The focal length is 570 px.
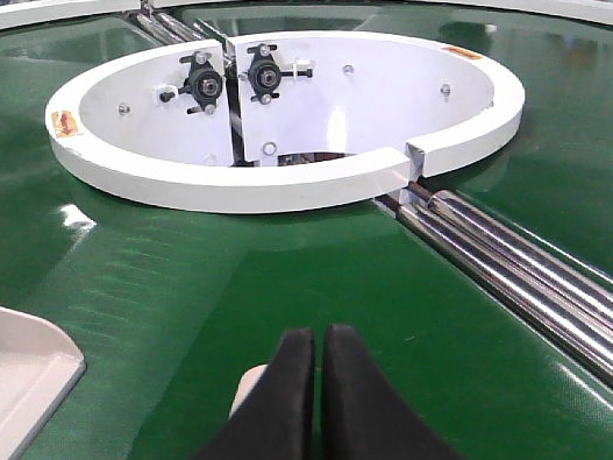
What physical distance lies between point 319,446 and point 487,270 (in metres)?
0.421

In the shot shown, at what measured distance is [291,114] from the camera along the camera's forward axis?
43.57 inches

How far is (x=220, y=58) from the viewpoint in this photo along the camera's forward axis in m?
1.003

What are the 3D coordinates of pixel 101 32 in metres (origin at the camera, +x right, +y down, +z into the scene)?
(-0.437, -0.423, 1.247)

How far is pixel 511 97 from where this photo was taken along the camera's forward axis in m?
0.747

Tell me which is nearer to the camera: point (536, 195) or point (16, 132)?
point (536, 195)

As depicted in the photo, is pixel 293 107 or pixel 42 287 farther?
pixel 293 107

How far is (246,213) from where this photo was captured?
576mm

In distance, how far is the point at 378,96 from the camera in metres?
1.054

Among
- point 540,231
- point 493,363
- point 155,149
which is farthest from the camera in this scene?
point 155,149

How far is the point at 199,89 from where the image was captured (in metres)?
0.987

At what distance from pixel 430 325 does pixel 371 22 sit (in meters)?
1.036

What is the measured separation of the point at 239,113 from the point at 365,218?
579mm

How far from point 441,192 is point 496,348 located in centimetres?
24.1

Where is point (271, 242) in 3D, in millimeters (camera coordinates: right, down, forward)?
(-32, 12, 537)

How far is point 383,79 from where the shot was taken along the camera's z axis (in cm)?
103.9

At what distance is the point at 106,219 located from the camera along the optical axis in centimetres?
57.8

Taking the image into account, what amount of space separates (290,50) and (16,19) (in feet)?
2.132

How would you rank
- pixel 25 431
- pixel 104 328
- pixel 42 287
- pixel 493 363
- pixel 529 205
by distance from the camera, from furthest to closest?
pixel 529 205, pixel 42 287, pixel 104 328, pixel 493 363, pixel 25 431

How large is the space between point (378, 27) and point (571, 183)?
0.765 meters

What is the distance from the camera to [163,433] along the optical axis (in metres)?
0.362

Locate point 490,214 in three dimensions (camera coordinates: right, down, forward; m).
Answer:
(0.187, -0.015, 0.583)

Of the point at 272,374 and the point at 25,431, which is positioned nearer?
the point at 272,374
